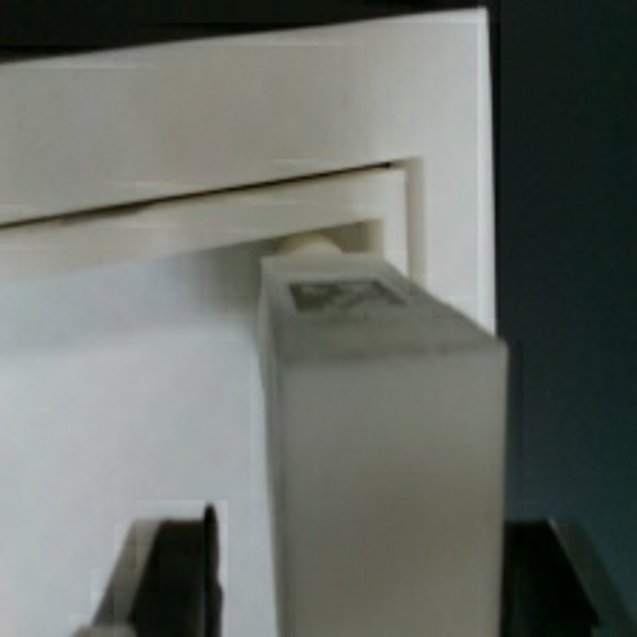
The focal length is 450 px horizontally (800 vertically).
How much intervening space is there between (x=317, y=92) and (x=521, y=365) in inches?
3.86

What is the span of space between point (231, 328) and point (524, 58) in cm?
11.0

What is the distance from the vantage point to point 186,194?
11.2 centimetres

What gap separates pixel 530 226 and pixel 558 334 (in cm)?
2.6

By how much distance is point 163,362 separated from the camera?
0.140 m

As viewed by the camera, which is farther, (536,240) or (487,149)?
(536,240)

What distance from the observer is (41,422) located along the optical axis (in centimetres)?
13.6

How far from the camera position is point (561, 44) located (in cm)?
15.3

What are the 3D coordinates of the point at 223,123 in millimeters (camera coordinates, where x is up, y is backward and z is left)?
(26, -111, 25)

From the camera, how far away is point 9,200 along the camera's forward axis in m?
0.104

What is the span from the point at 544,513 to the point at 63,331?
0.557ft

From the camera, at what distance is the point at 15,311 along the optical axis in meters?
0.131

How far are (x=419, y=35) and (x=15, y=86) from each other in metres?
0.097

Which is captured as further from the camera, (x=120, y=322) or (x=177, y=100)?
(x=120, y=322)

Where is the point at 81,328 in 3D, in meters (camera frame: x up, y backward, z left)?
(-0.003, -0.135, 0.072)

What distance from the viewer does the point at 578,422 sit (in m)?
0.169

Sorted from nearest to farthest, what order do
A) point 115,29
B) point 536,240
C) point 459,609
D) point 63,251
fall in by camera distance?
point 459,609 → point 63,251 → point 115,29 → point 536,240

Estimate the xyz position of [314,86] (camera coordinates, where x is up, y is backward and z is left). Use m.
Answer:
(0.032, -0.114, 0.002)

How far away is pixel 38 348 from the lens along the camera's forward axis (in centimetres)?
13.4

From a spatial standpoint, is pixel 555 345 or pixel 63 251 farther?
pixel 555 345

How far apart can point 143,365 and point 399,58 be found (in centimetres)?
9.1

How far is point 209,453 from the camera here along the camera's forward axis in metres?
0.145

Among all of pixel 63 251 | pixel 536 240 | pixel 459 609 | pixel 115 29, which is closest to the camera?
pixel 459 609
